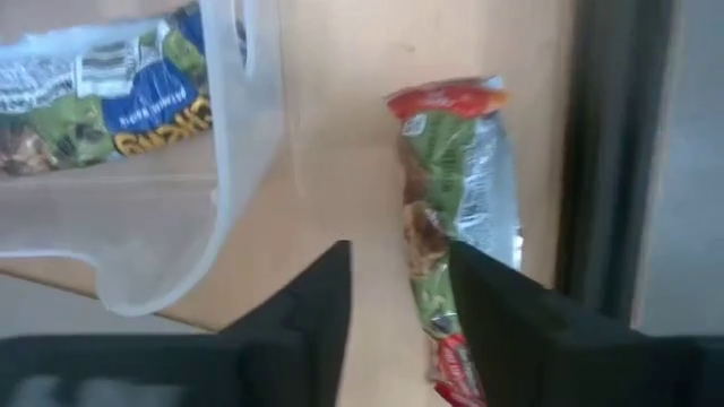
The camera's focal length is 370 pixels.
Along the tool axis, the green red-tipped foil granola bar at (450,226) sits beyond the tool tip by 0.9 centimeters.
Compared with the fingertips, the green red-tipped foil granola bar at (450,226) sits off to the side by 1.7 centimeters to the right.
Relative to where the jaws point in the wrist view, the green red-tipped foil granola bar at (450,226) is 0.8 centimeters up.
